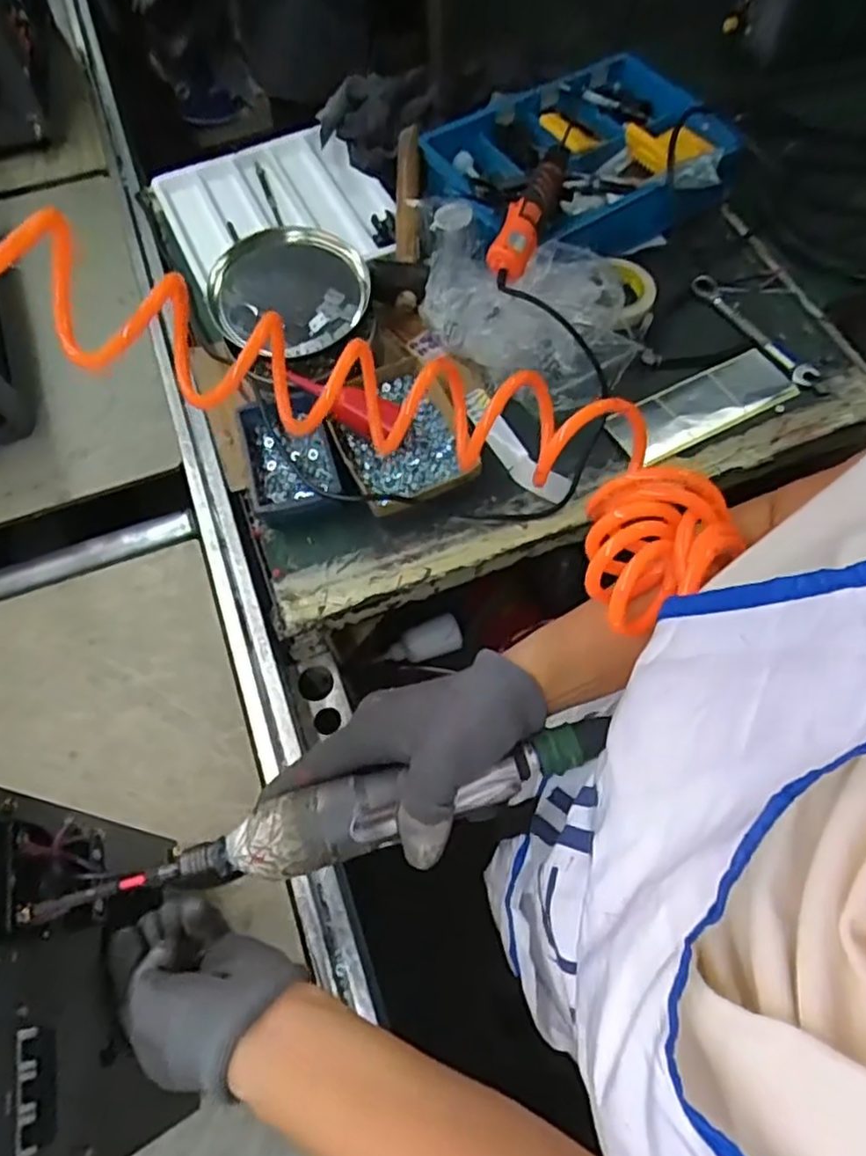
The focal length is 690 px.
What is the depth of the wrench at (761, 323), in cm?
88.6
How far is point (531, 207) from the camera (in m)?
0.82
